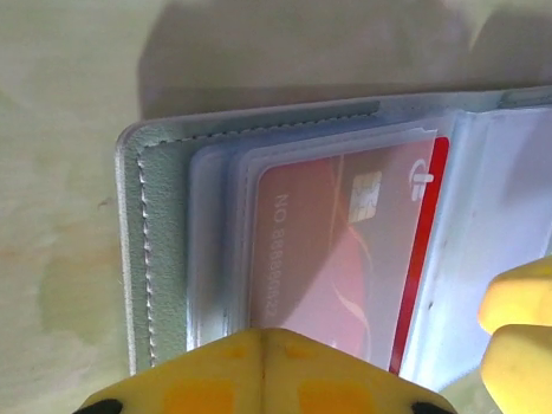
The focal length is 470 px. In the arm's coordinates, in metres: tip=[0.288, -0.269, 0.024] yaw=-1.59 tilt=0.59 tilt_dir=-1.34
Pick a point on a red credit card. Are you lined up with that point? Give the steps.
Red credit card: pixel (336, 220)
Where the gripper would land: (264, 324)
Gap right in the image ≈ 0.018 m
Gap up in the image ≈ 0.019 m
Image right, in the arm's axes = (cos(yaw), sin(yaw)) = (cos(-1.59), sin(-1.59)) = (-0.019, -1.000)
Image up, in the arm's axes = (-sin(yaw), cos(yaw)) = (1.000, -0.019)
Move = gap right × image right + gap up × image up = 0.018 × (-0.019, -1.000) + 0.019 × (1.000, -0.019) = (0.019, -0.018) m
New position = tip + move = (0.288, -0.269) + (0.019, -0.018) = (0.307, -0.287) m
Length of the move = √(0.019² + (-0.018)²) = 0.026 m
Lined up (within 0.02 m)? 0.026 ≥ 0.02, so no
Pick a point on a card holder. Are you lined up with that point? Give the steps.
Card holder: pixel (157, 149)
Where the gripper would land: (264, 324)
Gap right in the image ≈ -0.017 m
Gap up in the image ≈ 0.039 m
Image right, in the arm's axes = (cos(yaw), sin(yaw)) = (cos(-1.59), sin(-1.59)) = (-0.019, -1.000)
Image up, in the arm's axes = (-sin(yaw), cos(yaw)) = (1.000, -0.019)
Move = gap right × image right + gap up × image up = -0.017 × (-0.019, -1.000) + 0.039 × (1.000, -0.019) = (0.039, 0.016) m
New position = tip + move = (0.288, -0.269) + (0.039, 0.016) = (0.327, -0.253) m
Length of the move = √(0.039² + 0.016²) = 0.042 m
Lined up (within 0.02 m)? 0.042 ≥ 0.02, so no
